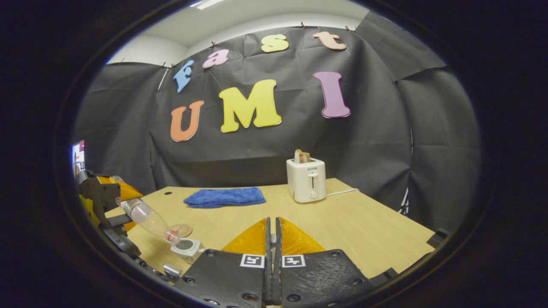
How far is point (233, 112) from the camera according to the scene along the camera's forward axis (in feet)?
2.442

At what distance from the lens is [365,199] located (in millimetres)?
400

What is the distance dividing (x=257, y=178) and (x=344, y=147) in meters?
0.495

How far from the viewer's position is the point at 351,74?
53.1 centimetres

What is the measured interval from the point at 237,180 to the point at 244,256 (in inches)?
28.23

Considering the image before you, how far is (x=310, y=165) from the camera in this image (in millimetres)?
454

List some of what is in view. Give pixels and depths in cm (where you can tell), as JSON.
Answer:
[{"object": "folded blue cloth", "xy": [224, 196], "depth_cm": 54.8}, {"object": "white toaster", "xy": [306, 179], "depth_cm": 45.7}, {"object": "open white teapot", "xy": [185, 246]}, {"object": "wooden table", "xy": [364, 231], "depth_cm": 23.8}]

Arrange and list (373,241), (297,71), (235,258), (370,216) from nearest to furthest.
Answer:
(235,258), (373,241), (370,216), (297,71)

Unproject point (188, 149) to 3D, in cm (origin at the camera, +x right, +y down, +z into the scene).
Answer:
(-56.9, -6.0, 78.1)

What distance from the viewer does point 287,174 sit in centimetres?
65.0

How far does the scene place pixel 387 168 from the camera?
1.710 feet

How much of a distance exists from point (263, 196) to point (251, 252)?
1.714 feet

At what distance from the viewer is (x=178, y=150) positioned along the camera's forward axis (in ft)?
2.593

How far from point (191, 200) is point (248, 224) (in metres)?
0.303

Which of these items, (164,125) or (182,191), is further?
(164,125)

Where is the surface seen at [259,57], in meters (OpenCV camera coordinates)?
(-0.107, -0.781, 0.714)

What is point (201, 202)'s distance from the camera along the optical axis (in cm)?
48.8

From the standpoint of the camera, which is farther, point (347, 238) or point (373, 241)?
point (347, 238)
